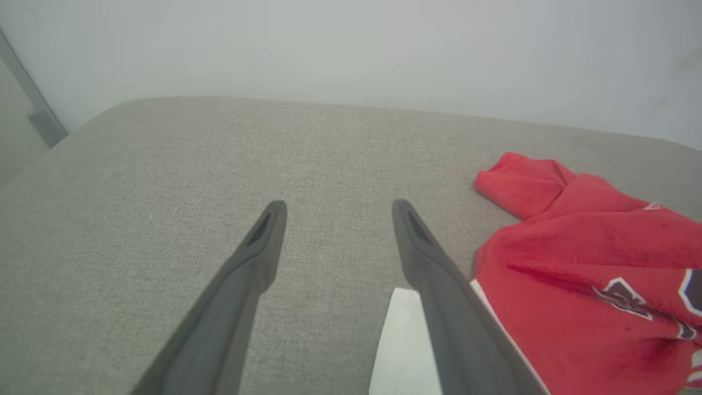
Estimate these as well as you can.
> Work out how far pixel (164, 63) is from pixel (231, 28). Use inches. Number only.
6.8
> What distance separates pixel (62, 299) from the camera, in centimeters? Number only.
18.3
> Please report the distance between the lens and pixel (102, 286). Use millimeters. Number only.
192
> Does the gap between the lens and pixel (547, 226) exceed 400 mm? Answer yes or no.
no
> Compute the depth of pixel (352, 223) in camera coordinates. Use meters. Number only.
0.247
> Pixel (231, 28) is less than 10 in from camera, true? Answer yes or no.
no
